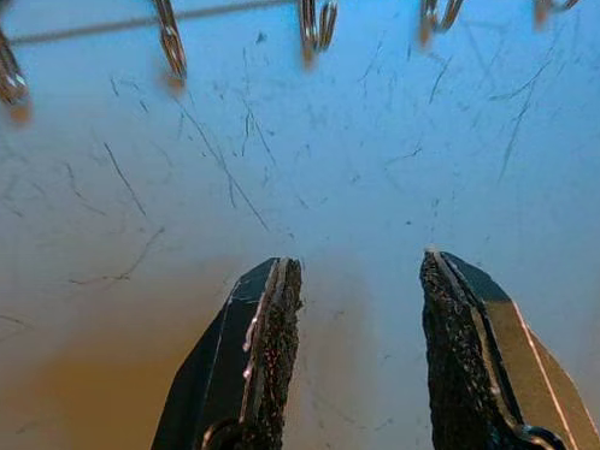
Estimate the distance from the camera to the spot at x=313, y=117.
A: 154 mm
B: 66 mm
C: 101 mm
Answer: A
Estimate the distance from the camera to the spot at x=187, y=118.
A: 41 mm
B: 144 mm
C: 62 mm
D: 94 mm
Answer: B
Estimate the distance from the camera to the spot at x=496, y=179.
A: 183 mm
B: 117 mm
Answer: A
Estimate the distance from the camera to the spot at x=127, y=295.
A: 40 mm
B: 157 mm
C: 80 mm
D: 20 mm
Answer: B
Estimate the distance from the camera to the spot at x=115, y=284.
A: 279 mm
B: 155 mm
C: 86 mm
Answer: B
